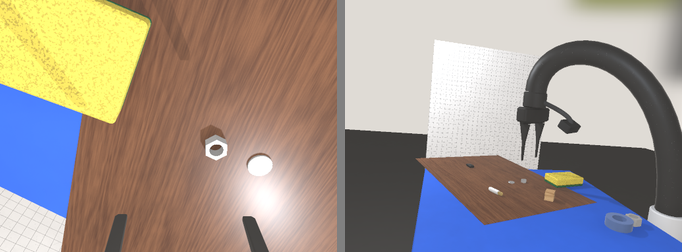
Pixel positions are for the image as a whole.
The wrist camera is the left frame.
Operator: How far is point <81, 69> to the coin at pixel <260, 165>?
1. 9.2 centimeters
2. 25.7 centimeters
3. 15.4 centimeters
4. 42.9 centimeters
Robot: 3.
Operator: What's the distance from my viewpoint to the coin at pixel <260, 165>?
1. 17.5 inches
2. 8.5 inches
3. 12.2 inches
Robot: 2.
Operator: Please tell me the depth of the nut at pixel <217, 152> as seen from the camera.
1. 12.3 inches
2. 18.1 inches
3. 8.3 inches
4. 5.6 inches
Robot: 3.
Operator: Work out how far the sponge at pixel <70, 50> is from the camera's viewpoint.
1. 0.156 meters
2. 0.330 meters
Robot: 1.
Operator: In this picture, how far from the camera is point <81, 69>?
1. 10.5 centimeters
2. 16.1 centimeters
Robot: 2.
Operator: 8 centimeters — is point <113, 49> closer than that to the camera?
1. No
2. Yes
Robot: 1.
